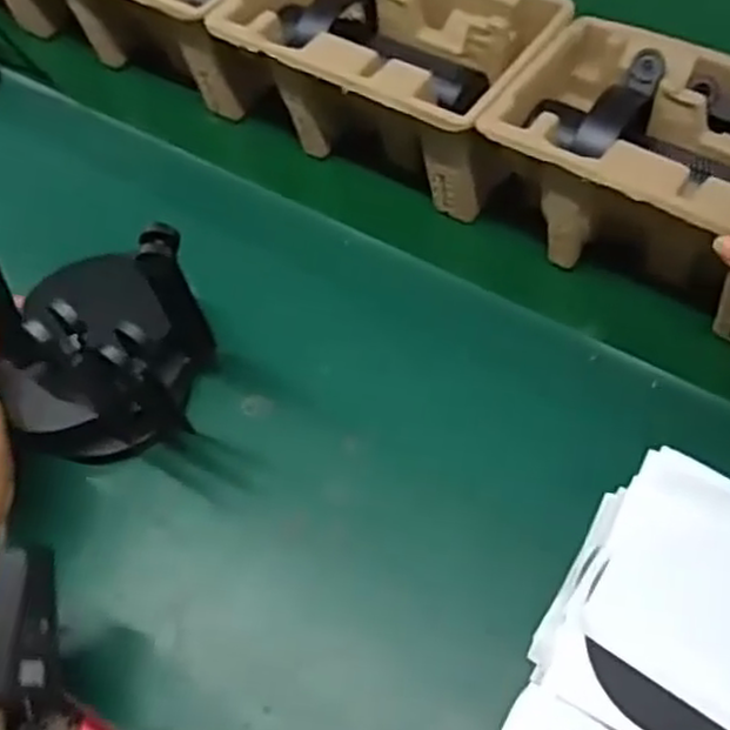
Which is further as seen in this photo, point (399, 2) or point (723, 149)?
point (399, 2)

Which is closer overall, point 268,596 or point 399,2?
point 268,596

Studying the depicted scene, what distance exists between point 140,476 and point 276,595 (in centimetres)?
11.8

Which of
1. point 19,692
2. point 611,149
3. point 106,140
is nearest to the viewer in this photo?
point 19,692

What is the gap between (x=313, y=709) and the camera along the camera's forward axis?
1.438 feet

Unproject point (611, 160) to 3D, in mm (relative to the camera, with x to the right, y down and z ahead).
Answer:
(147, -121, 485)

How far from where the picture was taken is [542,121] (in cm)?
51.2

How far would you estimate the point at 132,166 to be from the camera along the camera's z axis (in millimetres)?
655

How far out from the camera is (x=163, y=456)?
21.02 inches

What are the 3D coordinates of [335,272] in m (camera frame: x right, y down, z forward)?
(-0.019, -0.066, 0.604)

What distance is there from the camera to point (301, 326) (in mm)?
589

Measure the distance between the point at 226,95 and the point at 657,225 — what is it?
0.360m

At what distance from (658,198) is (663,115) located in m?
0.100

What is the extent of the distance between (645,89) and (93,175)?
0.406 m

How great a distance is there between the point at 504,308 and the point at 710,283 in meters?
0.138

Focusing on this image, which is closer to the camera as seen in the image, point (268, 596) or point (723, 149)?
point (268, 596)

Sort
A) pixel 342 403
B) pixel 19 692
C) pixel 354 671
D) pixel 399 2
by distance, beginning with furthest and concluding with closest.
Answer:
pixel 399 2
pixel 342 403
pixel 354 671
pixel 19 692

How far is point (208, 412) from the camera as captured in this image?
55.3 centimetres

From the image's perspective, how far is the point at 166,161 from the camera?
0.659 m

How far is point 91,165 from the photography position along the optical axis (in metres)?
0.667

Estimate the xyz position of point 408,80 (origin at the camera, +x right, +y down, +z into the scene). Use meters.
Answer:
(0.030, -0.186, 0.553)

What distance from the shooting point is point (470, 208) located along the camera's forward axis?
0.613 meters

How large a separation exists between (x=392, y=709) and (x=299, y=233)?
0.339m
